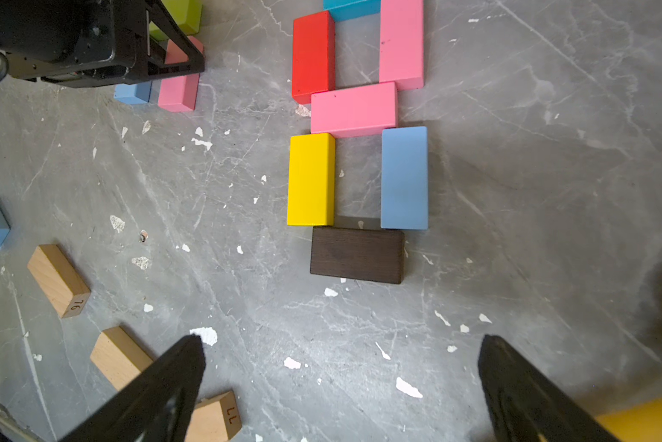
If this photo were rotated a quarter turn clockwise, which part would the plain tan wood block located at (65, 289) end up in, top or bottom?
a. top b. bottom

a

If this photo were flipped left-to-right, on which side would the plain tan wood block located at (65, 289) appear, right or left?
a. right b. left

a

